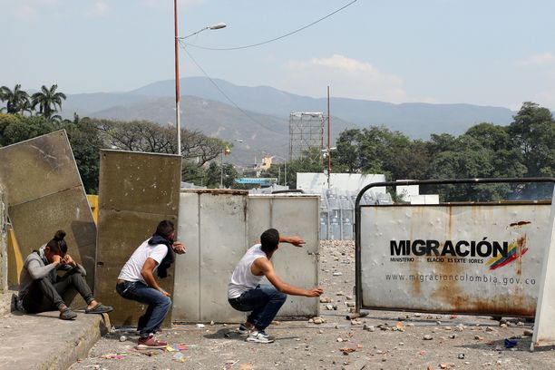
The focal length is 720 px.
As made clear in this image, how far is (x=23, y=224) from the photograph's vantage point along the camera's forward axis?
909cm

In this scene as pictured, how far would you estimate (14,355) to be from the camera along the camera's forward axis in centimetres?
604

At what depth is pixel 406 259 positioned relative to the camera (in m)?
8.92

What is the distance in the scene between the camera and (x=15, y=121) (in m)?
70.9

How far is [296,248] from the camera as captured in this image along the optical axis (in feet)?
30.3

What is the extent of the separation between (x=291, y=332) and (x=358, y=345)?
3.46 feet

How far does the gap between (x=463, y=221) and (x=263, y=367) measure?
3.31 metres

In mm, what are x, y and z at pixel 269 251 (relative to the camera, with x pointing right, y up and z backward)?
(-82, -711, -7730)

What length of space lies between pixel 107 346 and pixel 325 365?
91.4 inches

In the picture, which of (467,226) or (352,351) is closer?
(352,351)

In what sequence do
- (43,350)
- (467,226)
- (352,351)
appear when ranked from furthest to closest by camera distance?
1. (467,226)
2. (352,351)
3. (43,350)

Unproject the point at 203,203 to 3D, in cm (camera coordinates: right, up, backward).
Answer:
(-92, -23, -901)

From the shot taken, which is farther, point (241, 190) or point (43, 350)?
point (241, 190)

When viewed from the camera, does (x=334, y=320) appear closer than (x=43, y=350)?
No

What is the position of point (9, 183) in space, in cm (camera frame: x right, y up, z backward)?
(-336, 2, -909)

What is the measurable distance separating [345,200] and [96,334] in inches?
1106

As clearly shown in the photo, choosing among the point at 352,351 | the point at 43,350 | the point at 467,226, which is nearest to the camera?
the point at 43,350

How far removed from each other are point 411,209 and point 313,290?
2.11m

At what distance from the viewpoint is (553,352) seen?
6883 millimetres

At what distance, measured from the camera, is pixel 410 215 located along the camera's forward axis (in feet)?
29.2

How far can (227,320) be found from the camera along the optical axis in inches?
353

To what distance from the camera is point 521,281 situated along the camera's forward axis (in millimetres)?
8500

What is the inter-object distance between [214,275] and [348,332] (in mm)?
1809
